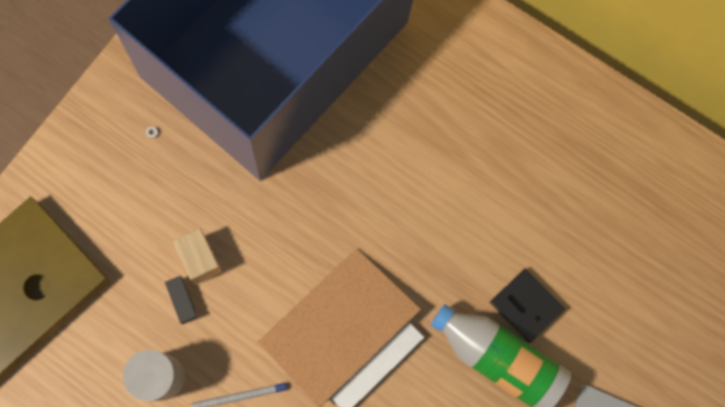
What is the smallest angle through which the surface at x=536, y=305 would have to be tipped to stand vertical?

approximately 90°

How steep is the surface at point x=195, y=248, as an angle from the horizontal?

approximately 0°

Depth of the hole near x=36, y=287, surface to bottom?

approximately 2.3 cm

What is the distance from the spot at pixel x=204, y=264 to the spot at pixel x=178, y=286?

approximately 4.5 cm

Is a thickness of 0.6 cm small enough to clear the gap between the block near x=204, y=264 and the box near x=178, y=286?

yes

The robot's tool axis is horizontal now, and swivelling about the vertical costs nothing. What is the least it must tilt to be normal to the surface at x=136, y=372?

approximately 90°

